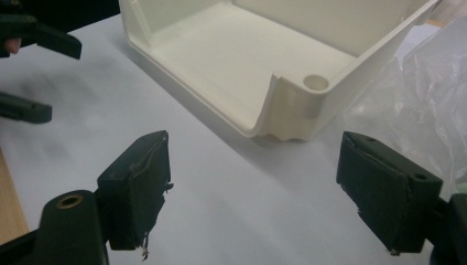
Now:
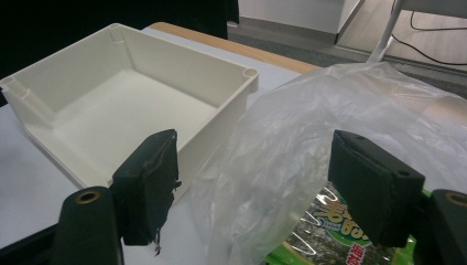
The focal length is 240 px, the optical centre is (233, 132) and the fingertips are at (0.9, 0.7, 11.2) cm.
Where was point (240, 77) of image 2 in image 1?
[400, 10]
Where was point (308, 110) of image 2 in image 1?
out of view
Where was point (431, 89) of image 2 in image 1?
out of view
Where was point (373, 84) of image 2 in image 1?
out of view
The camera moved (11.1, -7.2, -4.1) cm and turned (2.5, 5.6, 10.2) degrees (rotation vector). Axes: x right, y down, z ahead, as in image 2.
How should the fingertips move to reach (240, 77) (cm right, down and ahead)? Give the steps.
Same point in image 1: (400, 10)
Lens distortion: small
Without the rotation = (400, 10) rotated by (-2.5, -5.6, -10.2) degrees = (343, 6)
Disparity in x = 343 - 240 = 103 px
Pixels from centre = 343 - 233 = 110 px
Depth = (focal length · move right - pixels from centre · move ahead) / disparity = (240 · 11.1 - 110 · (-4.1)) / 103 = (2664 - (-451)) / 103 = 3115 / 103 = 30.2 cm
Right of the camera = (x - centre x) · depth / focal length = (240 - 233) · 30.2 / 240 = 0.9 cm
Down from the camera = (y - centre y) · depth / focal length = (77 - 132) · 30.2 / 240 = -6.9 cm
Offset = (right, down, depth) - fingertips = (0.9, -6.9, 30.2) - (0.9, 0.7, 11.2) = (0.0, -7.6, 19.0) cm
Between the fingers? no
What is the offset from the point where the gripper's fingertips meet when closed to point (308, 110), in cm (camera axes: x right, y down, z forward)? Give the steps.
Same point in image 1: out of view, so can't triangulate
Depth by eye ≈ 27.2 cm
Right of the camera = (x - centre x) · depth / focal length = (308 - 233) · 27.2 / 240 = 8.5 cm
Down from the camera = (y - centre y) · depth / focal length = (110 - 132) · 27.2 / 240 = -2.5 cm
Offset = (right, down, depth) - fingertips = (8.5, -2.5, 27.2) - (0.9, 0.7, 11.2) = (7.6, -3.2, 16.0) cm
Between the fingers? no
